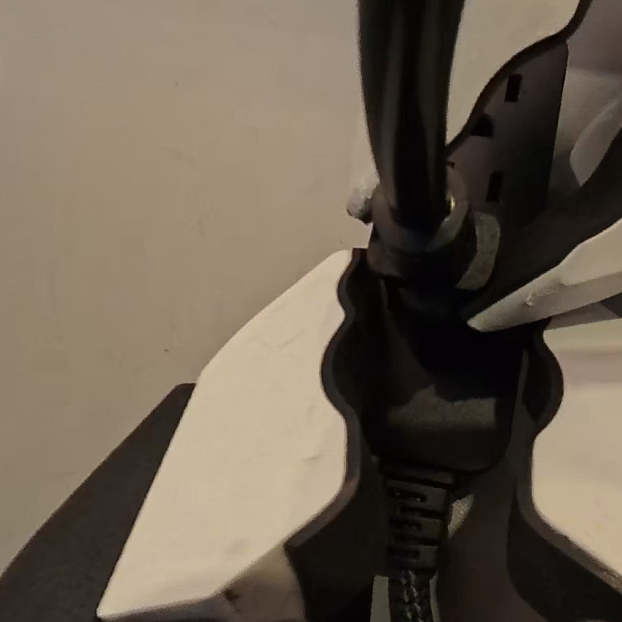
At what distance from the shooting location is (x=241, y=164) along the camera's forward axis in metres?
0.198

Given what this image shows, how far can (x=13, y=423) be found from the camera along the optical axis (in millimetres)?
179

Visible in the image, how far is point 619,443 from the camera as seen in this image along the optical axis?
7.4 centimetres

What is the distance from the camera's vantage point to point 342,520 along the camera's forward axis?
0.238ft

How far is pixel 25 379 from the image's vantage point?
18.4cm

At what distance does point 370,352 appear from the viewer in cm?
12.4

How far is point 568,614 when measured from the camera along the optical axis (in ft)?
0.214

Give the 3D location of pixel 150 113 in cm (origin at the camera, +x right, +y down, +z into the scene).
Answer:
(-4.8, -6.5, 21.4)

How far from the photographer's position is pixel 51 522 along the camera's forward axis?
8.2cm

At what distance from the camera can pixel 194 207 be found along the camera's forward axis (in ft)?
0.639

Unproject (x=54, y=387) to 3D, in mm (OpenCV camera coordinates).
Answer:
(-65, 21, 181)
